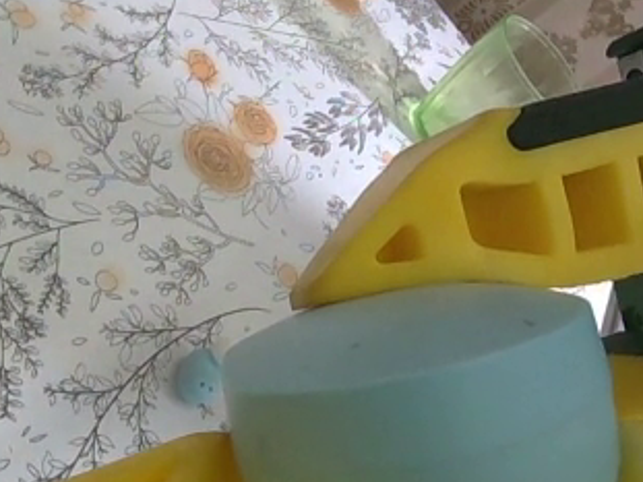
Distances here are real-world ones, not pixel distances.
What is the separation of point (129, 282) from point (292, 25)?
22.9 cm

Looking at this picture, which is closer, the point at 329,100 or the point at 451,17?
the point at 329,100

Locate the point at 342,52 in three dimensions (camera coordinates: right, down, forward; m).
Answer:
(0.014, -0.122, 0.515)

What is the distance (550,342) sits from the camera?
76 millimetres

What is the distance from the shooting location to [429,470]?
7.3cm

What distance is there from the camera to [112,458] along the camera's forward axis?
0.939 feet

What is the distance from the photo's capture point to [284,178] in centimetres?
41.6

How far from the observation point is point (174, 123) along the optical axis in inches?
15.07

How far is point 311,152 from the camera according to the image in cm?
44.2

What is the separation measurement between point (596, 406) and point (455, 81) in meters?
0.442

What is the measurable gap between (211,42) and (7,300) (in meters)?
0.197

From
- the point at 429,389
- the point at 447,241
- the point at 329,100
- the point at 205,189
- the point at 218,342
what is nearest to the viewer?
the point at 429,389

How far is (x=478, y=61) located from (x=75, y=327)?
294 millimetres

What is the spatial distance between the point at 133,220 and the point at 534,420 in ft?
0.929

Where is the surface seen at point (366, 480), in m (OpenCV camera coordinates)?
(0.004, 0.021, 0.074)

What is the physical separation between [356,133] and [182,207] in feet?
0.507

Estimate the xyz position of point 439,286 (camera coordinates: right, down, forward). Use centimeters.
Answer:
(1.5, 0.6, 10.1)

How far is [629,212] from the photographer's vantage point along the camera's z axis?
0.342 feet

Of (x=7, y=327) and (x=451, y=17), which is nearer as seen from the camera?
(x=7, y=327)

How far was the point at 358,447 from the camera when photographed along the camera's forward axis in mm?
74

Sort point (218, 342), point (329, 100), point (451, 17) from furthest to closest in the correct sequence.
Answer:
point (451, 17), point (329, 100), point (218, 342)

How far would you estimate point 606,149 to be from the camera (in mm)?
104

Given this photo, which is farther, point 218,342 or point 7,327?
point 218,342
